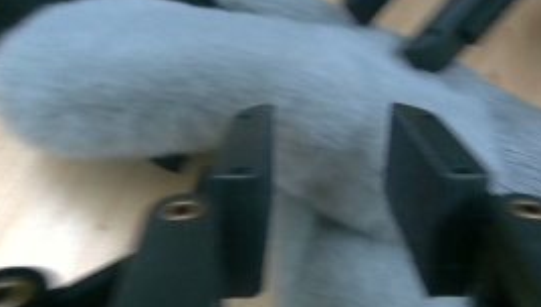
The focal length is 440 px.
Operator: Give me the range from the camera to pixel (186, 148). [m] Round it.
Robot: Its depth is about 0.15 metres.
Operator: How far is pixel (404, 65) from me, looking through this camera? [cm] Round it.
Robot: Approximately 16 centimetres.
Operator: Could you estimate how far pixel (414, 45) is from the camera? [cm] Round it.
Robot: Close to 14 centimetres.
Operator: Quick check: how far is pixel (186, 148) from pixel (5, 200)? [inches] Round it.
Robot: Roughly 3 inches.
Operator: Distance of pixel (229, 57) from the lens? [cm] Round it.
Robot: 14 centimetres.
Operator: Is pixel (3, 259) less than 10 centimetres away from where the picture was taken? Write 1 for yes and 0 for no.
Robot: 0
